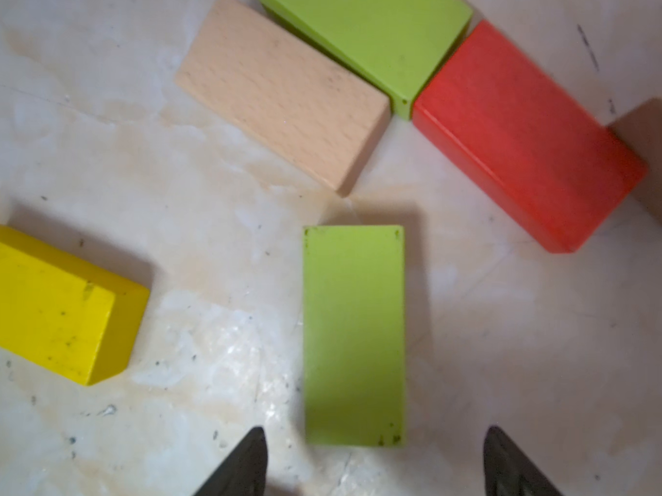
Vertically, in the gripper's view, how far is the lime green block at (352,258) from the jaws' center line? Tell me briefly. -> Target offset 47mm up.
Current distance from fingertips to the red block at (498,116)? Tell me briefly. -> Approximately 96mm.
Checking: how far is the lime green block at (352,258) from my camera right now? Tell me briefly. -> About 96mm.
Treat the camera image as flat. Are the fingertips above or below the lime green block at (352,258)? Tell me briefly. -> In the camera image, the fingertips are below the lime green block at (352,258).
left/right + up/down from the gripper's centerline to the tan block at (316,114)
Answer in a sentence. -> That's 16mm left and 82mm up.
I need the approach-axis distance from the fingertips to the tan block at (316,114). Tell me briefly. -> 42mm forward.
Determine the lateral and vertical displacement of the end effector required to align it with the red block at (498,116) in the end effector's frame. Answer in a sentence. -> To center the red block at (498,116) on the tool axis, the gripper moves 36mm right and 82mm up.
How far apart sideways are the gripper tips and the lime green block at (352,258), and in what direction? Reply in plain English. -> 5mm left to line up with the lime green block at (352,258).
